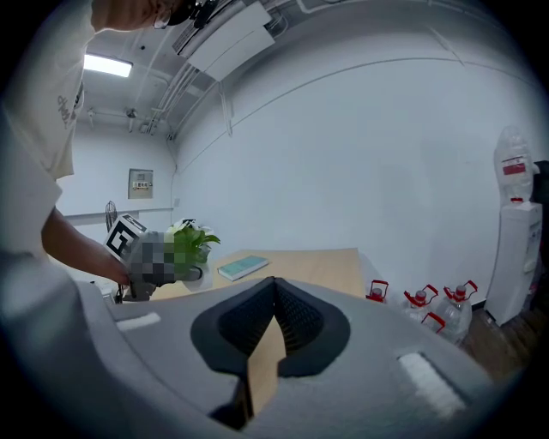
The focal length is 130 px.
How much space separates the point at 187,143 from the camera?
1811 millimetres

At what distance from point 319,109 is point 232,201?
111.9 cm

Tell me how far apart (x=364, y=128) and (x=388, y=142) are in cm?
17.9

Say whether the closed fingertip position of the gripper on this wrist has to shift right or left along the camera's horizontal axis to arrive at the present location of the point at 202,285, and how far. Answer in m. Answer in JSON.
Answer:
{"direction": "left", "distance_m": 0.131}

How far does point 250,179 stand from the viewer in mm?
1142

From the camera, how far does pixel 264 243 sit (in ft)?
3.650

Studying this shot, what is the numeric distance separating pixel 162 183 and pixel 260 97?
2.200 m

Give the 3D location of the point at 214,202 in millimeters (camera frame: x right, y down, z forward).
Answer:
(-741, -165, 1457)

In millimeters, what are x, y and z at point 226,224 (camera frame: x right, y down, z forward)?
(-535, 82, 1357)

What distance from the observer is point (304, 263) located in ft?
2.132

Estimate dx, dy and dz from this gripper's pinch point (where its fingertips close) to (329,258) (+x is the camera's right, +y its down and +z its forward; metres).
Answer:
(0.295, 0.173, 0.546)

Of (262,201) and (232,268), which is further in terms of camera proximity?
(262,201)

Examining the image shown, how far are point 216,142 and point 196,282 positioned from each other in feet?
5.482

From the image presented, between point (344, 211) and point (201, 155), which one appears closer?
point (344, 211)

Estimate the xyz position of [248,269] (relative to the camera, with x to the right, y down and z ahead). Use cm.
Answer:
(-14.1, 26.7, 62.0)

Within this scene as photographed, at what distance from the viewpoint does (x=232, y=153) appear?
1.255 m

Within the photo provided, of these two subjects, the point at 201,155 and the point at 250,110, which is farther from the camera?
the point at 201,155

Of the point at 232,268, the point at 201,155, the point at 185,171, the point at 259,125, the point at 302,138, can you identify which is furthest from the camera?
the point at 185,171

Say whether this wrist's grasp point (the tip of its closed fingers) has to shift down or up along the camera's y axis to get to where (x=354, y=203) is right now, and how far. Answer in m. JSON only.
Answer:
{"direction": "up", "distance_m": 0.134}

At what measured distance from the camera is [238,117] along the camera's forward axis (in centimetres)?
118.6

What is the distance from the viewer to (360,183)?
70.6 cm

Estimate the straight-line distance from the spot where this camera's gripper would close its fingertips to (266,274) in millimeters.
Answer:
535

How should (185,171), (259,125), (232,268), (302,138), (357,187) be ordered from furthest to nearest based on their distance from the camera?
(185,171) → (259,125) → (302,138) → (357,187) → (232,268)

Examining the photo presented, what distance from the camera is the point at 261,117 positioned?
1.040 meters

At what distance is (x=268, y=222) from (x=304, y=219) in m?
0.306

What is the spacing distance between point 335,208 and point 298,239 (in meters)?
0.344

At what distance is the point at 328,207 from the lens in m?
0.823
